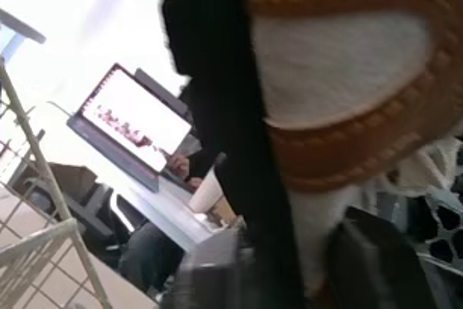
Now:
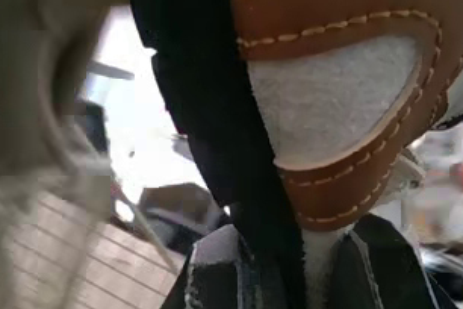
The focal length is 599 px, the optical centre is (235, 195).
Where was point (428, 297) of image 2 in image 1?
on the gripper
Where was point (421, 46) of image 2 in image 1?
on the gripper
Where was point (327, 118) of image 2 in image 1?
moved
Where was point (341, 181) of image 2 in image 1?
on the gripper
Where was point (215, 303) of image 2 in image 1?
on the gripper
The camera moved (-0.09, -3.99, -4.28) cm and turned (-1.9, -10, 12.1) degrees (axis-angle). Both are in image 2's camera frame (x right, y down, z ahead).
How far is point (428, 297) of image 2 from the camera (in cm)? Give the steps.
In image 1: it moves with the camera, so can't triangulate
Depth ~ 7.0 cm
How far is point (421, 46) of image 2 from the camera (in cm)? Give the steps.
In image 1: it moves with the camera, so can't triangulate
Depth ~ 6.7 cm
